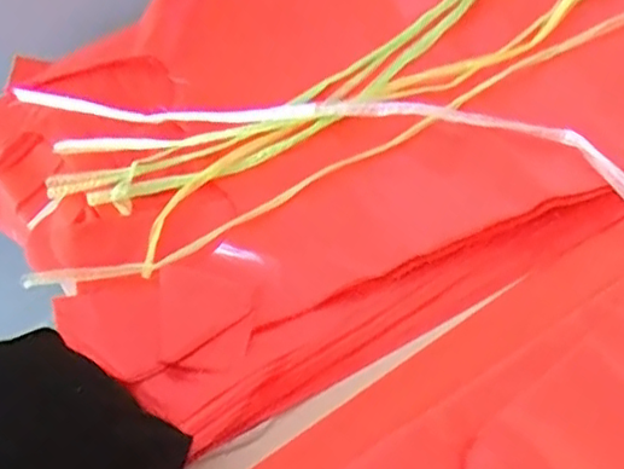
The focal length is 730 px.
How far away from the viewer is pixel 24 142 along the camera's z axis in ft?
1.741

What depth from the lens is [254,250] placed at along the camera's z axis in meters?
0.472

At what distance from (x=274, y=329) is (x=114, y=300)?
10.3 cm

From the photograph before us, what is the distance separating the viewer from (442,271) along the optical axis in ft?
1.513

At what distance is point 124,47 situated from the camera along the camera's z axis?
590 millimetres

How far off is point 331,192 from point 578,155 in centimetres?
16.9

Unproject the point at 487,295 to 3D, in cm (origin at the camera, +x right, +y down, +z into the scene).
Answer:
(11.1, 3.8, 45.9)

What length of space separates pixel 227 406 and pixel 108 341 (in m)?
0.082

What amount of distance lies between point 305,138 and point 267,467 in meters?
0.227

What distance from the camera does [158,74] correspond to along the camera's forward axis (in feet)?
1.907

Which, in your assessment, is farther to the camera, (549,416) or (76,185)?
(76,185)

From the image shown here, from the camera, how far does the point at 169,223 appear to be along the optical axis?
48.5 cm

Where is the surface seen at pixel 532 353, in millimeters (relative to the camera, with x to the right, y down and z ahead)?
(131, 70, 431)

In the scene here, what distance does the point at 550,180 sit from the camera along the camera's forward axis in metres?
0.487

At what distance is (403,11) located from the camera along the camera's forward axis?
610 mm

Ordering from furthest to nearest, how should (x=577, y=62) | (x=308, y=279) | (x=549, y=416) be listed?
(x=577, y=62) > (x=308, y=279) > (x=549, y=416)

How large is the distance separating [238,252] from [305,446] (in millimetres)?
130

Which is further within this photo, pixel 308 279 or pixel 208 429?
pixel 308 279

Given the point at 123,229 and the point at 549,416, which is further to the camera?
the point at 123,229

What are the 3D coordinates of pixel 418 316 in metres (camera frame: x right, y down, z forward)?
(0.066, 0.051, 0.452)

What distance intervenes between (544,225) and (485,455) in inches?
6.18

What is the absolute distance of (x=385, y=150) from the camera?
503 mm

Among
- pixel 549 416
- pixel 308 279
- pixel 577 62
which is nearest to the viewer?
pixel 549 416
